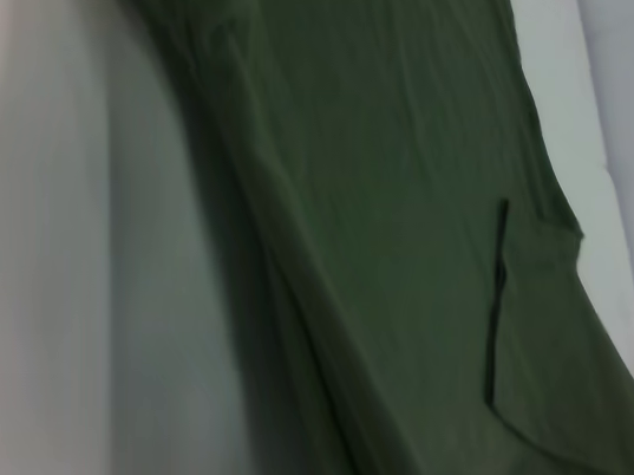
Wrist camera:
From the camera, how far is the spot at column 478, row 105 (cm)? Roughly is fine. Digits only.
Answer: 55
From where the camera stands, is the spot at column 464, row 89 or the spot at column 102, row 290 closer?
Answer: spot at column 102, row 290
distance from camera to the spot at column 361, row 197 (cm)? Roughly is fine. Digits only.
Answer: 39
